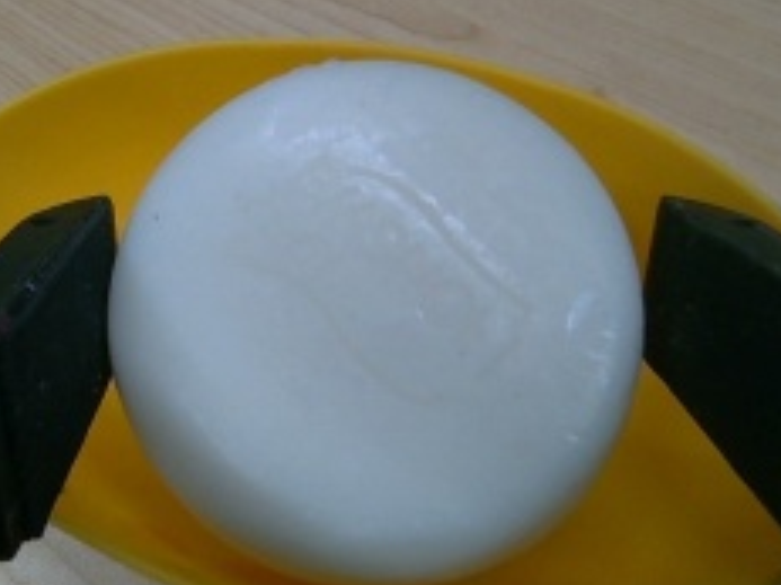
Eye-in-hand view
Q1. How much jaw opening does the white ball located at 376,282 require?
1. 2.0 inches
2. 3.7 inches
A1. 1. 2.0 inches

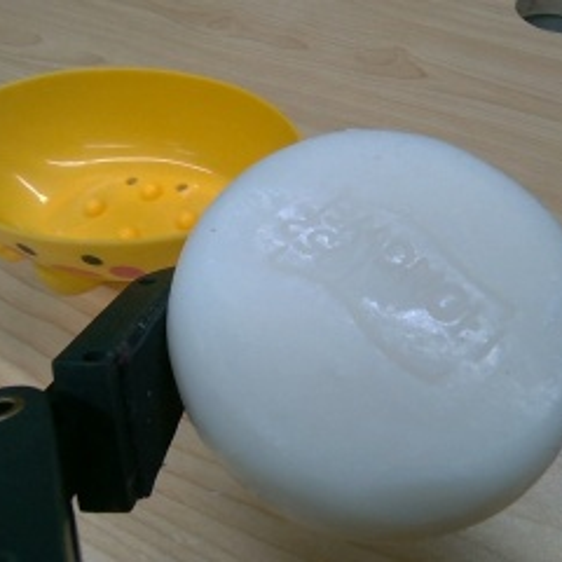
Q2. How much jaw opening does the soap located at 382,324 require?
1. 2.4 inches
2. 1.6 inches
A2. 1. 2.4 inches

